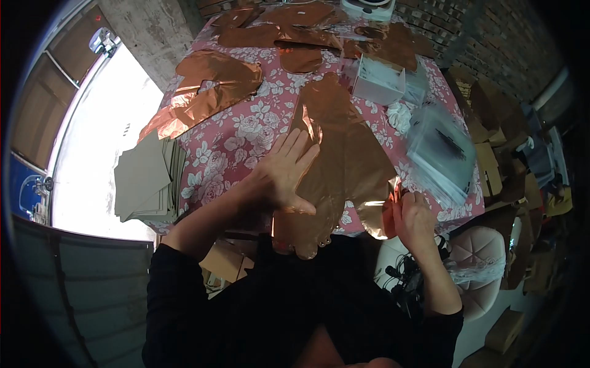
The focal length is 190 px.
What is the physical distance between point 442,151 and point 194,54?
863 mm

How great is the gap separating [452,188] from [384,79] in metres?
0.315

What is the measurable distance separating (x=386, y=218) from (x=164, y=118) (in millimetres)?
632

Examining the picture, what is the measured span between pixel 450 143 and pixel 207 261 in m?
1.060

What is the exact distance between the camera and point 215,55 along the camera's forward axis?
502 mm

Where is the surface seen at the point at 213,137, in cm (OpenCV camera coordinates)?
(-19.9, -9.4, 40.8)

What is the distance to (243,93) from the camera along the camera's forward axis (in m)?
0.440

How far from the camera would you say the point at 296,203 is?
34.5 cm

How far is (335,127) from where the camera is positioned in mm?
405

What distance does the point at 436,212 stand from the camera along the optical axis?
1.138ft

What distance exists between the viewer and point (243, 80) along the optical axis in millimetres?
451

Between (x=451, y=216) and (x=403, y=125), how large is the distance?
257mm

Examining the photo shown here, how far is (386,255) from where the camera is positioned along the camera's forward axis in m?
0.631

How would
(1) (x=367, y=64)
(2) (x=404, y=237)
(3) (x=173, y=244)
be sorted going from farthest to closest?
(1) (x=367, y=64) → (2) (x=404, y=237) → (3) (x=173, y=244)

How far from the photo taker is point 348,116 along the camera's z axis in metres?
0.414

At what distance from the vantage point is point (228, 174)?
38.4 centimetres

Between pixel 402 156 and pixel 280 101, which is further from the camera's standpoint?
pixel 280 101

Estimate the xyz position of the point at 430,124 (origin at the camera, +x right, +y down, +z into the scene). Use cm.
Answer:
(35.6, -14.3, 40.0)

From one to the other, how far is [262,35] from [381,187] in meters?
0.606

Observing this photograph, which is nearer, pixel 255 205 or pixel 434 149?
pixel 255 205

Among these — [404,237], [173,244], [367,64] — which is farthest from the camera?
[367,64]

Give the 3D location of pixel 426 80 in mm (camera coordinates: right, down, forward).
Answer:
(421, -320, 452)
